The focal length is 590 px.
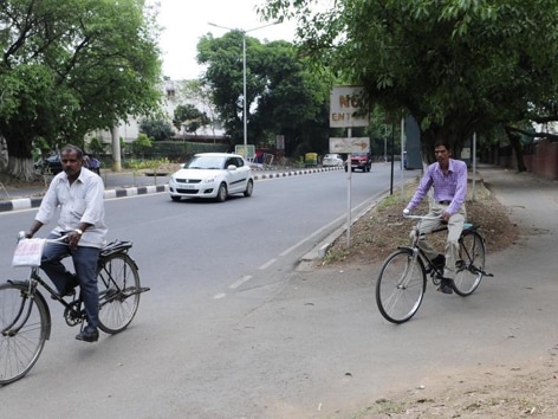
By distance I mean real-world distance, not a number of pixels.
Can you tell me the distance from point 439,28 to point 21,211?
1208cm

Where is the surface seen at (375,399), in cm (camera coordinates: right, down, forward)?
(62, 122, 380)

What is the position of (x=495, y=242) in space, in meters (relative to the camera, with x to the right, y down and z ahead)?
(3.52, 0.53, 9.52)

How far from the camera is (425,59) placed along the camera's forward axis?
325 inches

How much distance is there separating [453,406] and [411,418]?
271 millimetres

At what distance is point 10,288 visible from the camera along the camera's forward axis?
4.18 m

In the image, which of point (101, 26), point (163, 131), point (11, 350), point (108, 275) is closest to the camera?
point (11, 350)

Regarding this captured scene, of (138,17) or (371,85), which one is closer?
(371,85)

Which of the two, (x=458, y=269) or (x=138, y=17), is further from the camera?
(x=138, y=17)

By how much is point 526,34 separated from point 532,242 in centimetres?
383

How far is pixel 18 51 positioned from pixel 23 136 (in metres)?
3.58

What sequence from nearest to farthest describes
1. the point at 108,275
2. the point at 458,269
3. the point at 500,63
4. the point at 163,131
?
the point at 108,275, the point at 458,269, the point at 500,63, the point at 163,131

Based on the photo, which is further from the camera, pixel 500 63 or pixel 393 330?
pixel 500 63

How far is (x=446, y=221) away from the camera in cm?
582

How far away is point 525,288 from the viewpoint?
22.0ft

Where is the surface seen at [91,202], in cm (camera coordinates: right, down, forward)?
(-144, -5, 456)

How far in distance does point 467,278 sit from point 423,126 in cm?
430

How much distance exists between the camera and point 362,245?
9115mm

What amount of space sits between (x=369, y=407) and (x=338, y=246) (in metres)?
5.67

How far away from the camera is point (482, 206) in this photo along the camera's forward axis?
45.3 feet

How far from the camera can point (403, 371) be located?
4304mm

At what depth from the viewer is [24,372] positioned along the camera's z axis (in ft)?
14.2

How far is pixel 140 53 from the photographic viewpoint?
2527 cm
